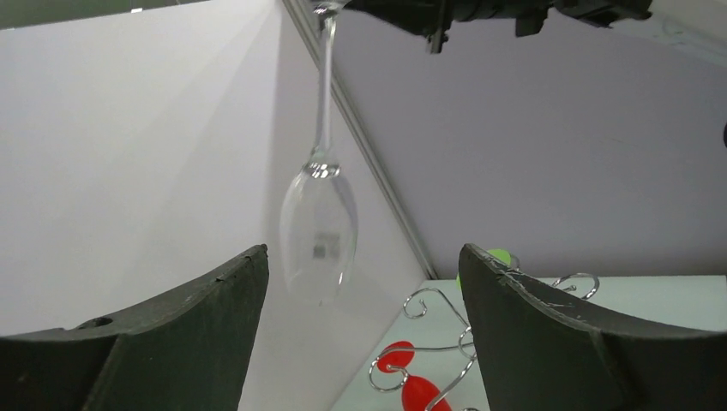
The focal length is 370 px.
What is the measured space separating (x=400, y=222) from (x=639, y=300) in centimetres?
61.4

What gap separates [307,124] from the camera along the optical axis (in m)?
0.947

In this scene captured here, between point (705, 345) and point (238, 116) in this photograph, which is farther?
point (238, 116)

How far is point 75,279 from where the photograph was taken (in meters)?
0.569

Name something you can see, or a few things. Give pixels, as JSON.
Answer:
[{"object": "glass", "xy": [320, 226]}]

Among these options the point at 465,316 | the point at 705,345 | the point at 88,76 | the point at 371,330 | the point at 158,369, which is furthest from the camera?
the point at 371,330

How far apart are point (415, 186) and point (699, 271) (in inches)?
25.61

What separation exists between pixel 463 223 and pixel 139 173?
78.0 centimetres

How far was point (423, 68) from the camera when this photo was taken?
869 mm

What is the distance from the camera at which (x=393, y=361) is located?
653mm

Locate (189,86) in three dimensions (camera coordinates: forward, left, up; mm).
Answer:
(748, 360, 243)

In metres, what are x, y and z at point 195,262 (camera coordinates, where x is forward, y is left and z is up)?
(0.701, 0.325, -0.108)

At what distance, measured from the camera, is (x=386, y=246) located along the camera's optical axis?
1.085 meters

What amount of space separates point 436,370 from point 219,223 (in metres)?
0.561

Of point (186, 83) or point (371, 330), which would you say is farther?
point (371, 330)

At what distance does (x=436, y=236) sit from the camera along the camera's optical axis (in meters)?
1.109

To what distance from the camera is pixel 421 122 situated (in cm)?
94.6

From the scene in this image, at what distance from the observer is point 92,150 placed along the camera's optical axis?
611 mm
